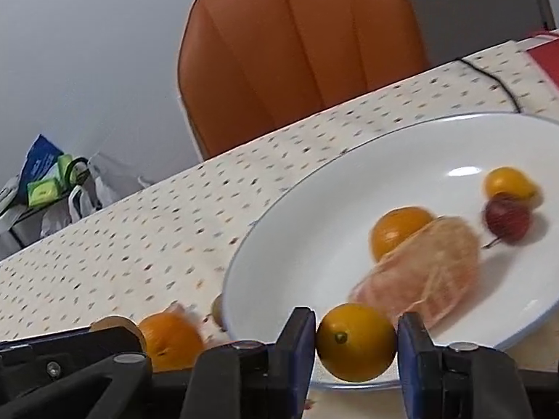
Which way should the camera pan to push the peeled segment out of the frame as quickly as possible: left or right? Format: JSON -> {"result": "left"}
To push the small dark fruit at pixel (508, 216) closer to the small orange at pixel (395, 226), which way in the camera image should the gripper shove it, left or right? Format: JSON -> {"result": "left"}
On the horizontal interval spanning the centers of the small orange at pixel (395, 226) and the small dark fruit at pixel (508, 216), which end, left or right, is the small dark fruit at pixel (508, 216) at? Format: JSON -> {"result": "right"}
